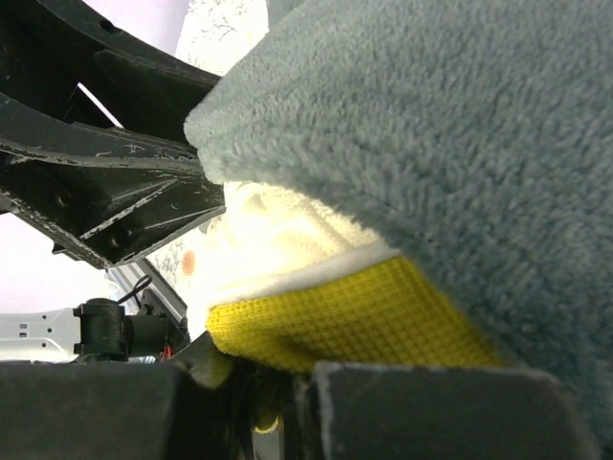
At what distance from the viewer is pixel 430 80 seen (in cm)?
9.2

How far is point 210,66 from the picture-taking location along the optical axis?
642mm

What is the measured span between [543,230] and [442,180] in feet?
0.073

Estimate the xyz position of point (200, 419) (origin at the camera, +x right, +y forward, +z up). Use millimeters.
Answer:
(-10, 38, -18)

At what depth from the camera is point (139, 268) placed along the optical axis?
73.0 centimetres

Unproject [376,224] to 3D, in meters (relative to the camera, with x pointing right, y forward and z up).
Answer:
(0.014, 0.086, 0.001)

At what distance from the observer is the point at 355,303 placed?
8.5 centimetres

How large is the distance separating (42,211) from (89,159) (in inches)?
1.51

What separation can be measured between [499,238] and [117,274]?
82.4cm

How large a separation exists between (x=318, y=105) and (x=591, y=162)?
0.189 feet

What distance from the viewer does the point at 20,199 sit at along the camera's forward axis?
145mm

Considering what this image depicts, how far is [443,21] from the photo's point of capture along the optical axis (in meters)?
0.096

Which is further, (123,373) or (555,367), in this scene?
(555,367)

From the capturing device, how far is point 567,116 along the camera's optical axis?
91 mm

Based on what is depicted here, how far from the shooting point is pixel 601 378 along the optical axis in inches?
3.46

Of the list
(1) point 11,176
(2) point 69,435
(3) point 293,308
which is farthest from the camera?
(1) point 11,176

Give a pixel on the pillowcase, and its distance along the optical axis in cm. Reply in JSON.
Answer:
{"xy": [511, 145], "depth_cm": 9.0}

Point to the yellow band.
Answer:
(340, 321)

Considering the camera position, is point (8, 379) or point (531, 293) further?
point (531, 293)
